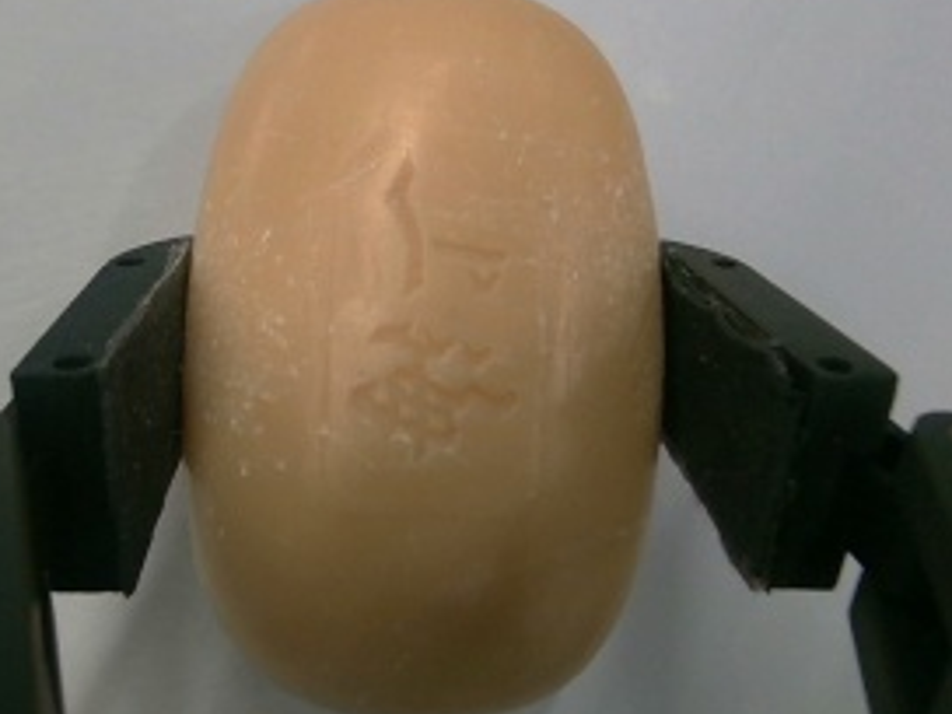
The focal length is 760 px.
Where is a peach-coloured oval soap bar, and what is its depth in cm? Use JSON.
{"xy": [425, 362], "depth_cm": 7.7}
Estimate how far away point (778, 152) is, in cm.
12.7
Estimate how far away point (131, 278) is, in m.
0.087
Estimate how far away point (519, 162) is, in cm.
8.2
